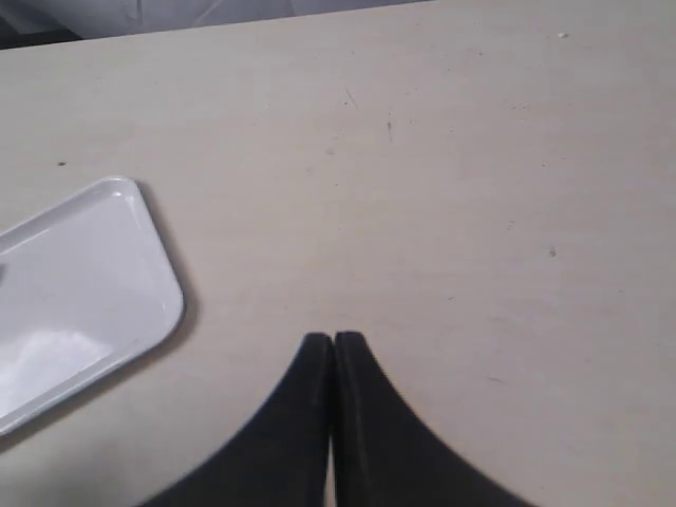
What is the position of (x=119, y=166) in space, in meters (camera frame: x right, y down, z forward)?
(-0.223, -0.068, 0.539)

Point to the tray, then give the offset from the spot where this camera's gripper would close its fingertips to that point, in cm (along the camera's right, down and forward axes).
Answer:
(75, 296), offset (-22.3, 2.3, 32.9)

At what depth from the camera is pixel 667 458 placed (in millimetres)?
300

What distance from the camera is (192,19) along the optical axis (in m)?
0.82

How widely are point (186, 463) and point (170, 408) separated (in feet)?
0.14

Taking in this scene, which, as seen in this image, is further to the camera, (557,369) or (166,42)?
(166,42)

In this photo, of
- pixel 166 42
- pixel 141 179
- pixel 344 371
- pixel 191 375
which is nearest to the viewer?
pixel 344 371

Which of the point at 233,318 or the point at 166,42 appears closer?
the point at 233,318

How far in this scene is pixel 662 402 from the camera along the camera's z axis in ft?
1.04

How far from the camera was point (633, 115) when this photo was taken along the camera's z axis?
1.429 ft

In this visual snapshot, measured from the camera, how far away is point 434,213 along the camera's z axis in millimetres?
425

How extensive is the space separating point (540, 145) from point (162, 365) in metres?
0.35

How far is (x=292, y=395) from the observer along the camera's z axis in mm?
87

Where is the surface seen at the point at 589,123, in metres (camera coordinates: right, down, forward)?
(0.213, -0.092, 0.441)

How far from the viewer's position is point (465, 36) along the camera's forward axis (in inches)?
21.06

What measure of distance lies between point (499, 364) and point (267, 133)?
1.013ft

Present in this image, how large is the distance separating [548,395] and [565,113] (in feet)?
0.81

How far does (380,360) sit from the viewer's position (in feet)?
1.21
